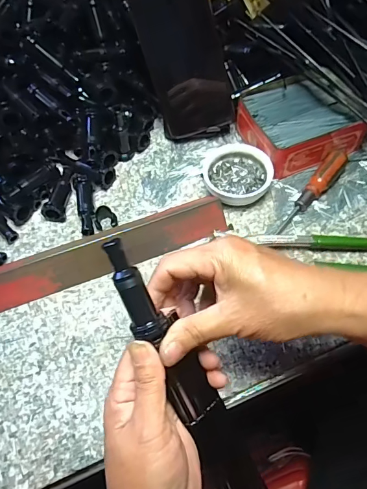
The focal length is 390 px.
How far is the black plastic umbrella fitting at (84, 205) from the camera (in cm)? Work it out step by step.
Opposite edges: (80, 175), (89, 236)
Actual size ~ 6.5 cm
Apparent size = sqrt((89 - 80)**2 + (236 - 175)**2) = 62 px
Distance from the camera = focal length * actual size / apparent size = 390 * 6.5 / 62 = 40.9 cm
